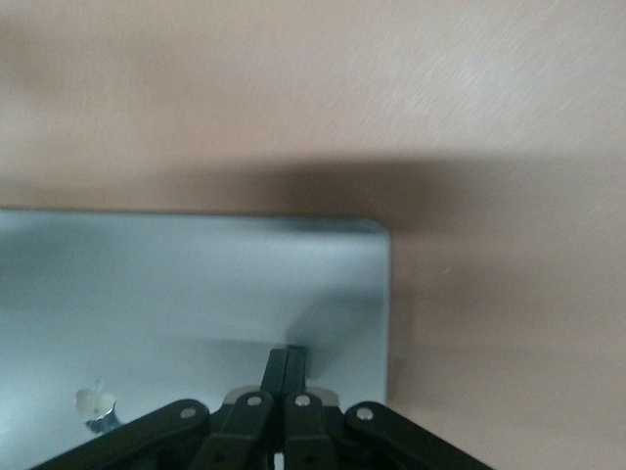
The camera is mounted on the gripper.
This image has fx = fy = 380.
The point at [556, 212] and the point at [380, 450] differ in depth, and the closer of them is the point at [380, 450].
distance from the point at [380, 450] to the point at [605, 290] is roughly 10 cm
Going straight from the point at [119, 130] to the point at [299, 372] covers 13 cm.
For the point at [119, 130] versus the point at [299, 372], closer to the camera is the point at [299, 372].
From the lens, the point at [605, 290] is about 14 cm away.
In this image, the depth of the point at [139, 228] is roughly 17 cm.
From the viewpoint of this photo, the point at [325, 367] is 16 cm away.
